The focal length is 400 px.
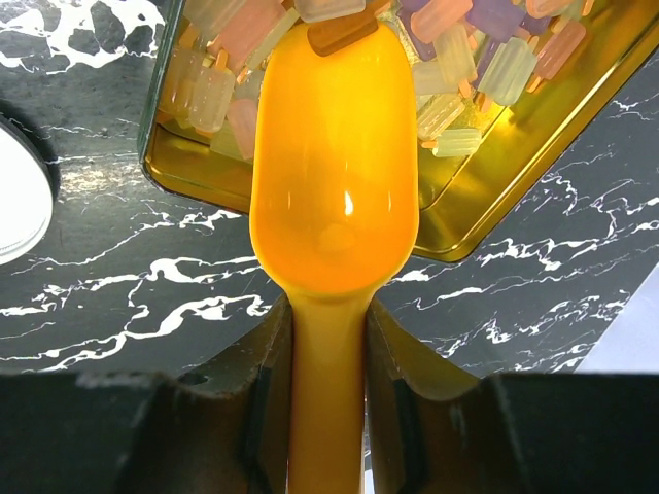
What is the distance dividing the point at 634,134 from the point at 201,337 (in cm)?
35.0

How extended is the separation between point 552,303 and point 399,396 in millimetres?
440

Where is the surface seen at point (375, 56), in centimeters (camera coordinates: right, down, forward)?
(1.2, -5.8, 11.9)

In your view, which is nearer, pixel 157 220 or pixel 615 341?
pixel 157 220

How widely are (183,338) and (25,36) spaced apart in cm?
13.4

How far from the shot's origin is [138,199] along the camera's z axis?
0.204m

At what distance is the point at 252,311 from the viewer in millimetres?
284

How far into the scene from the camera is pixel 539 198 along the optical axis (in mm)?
316

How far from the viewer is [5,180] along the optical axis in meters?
0.172

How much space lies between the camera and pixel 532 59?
0.197 metres

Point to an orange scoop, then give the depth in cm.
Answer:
(335, 175), 11.6 cm

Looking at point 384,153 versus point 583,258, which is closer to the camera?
point 384,153

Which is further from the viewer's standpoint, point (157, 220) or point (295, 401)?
point (157, 220)

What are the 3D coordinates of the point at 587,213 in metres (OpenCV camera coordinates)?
(0.225, -0.034, 0.354)

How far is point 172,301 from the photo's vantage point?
0.832 ft

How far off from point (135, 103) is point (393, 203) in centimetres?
13.0

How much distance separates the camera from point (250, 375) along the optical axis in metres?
0.076

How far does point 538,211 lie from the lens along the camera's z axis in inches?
12.85
